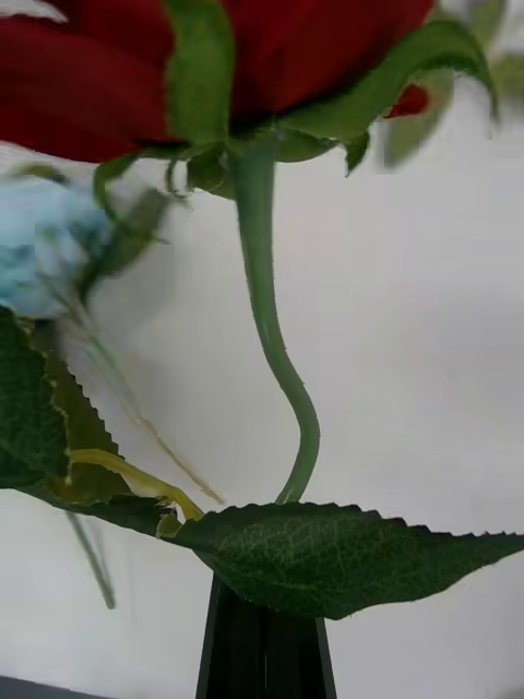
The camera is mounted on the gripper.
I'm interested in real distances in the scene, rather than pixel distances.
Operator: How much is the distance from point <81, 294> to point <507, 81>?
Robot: 13.3in.
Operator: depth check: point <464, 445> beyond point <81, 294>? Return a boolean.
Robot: False
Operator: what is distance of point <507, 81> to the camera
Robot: 10.4in.
